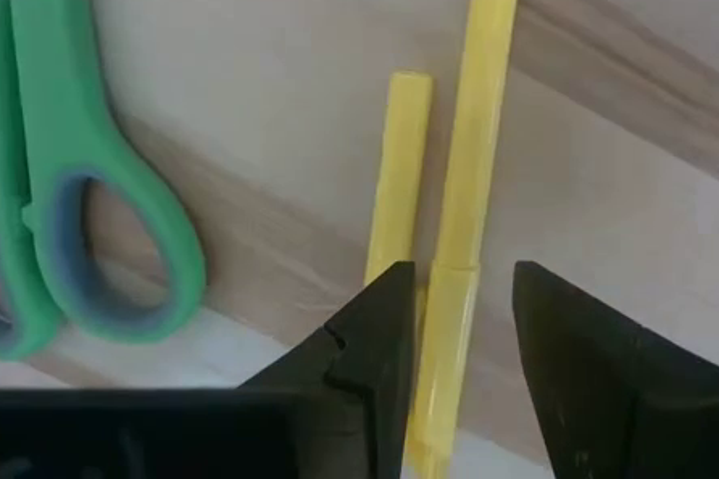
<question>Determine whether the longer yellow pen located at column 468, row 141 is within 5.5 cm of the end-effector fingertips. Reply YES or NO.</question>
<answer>YES</answer>
